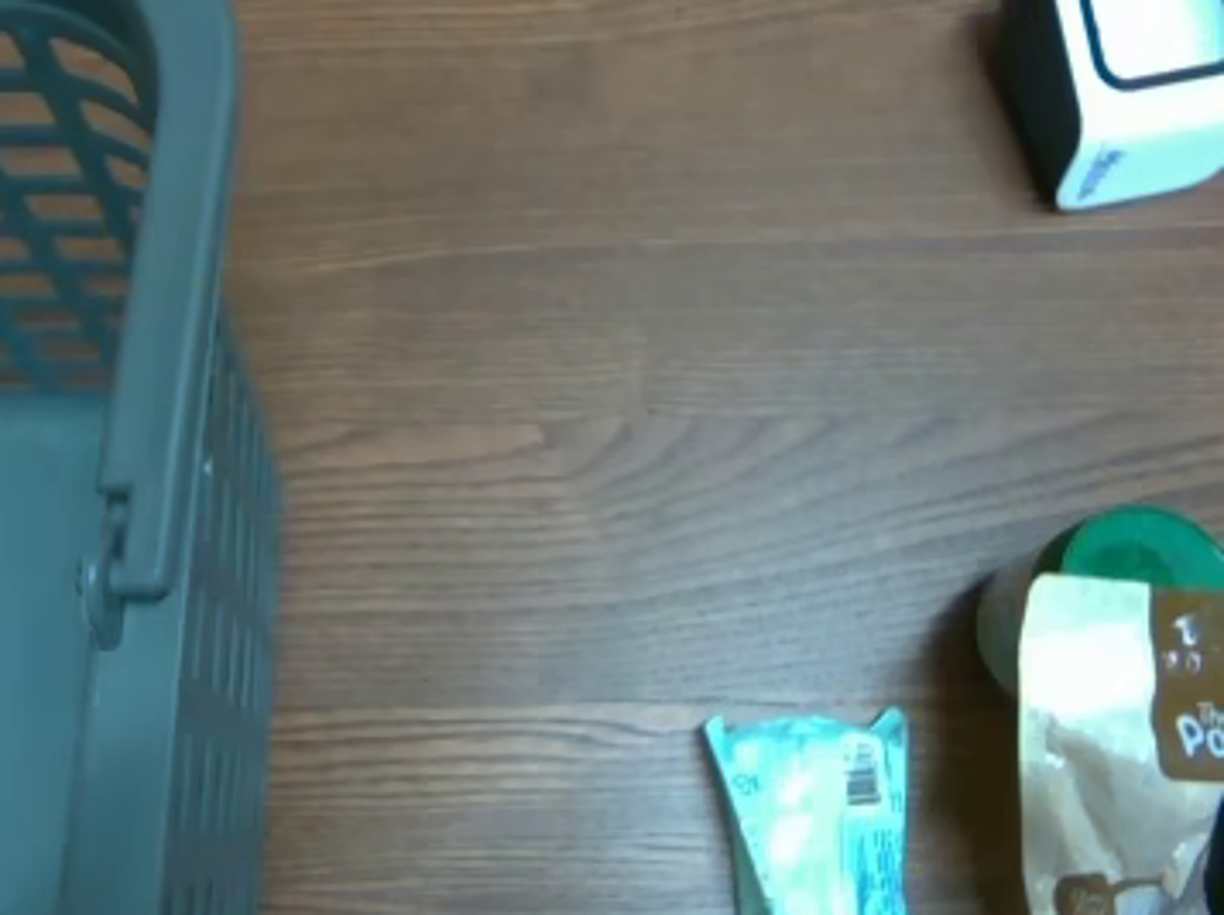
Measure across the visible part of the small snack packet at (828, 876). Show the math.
Physical size ≈ 6.1 cm
Endpoints: (739, 887), (903, 868)
Size in pixels = √((903 - 739)² + (887 - 868)²) = 165 px
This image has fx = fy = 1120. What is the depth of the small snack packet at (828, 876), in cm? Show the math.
Depth = focal length × physical size / size in pixels = 1120 × 6.1 / 165 = 41.4 cm
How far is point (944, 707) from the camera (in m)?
0.455
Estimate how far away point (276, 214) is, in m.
0.539
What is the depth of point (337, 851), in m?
0.437
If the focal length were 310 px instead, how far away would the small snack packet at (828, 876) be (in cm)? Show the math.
Depth = focal length × physical size / size in pixels = 310 × 6.1 / 165 = 11.5 cm
